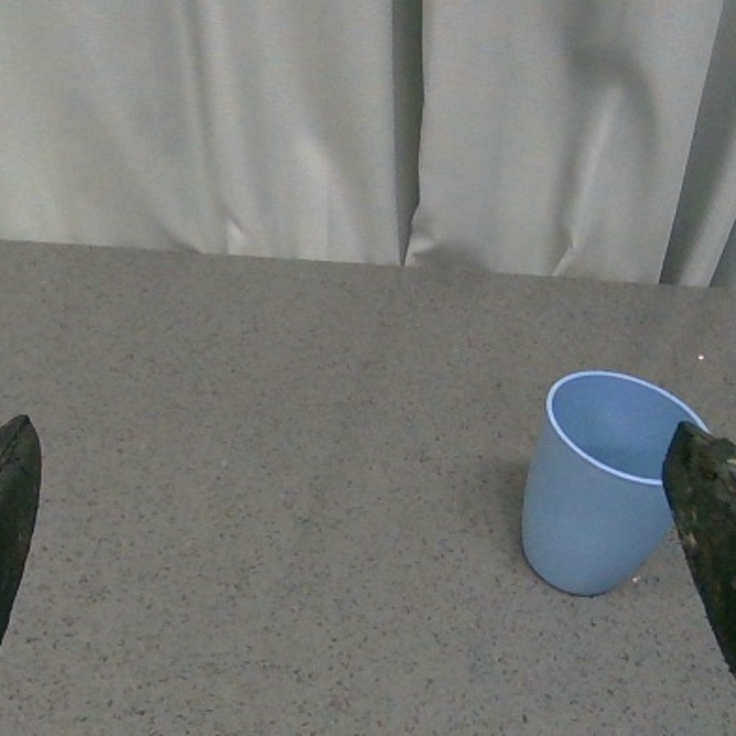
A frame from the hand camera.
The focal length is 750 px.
Query: How far to the side of the end effector does the blue cup near (x=599, y=483) lie?
Result: Right by 5.3 inches.
Query: Would moving the gripper 20 inches in its pointing direction leave it still before the blue cup near (x=599, y=483)?
Result: No.
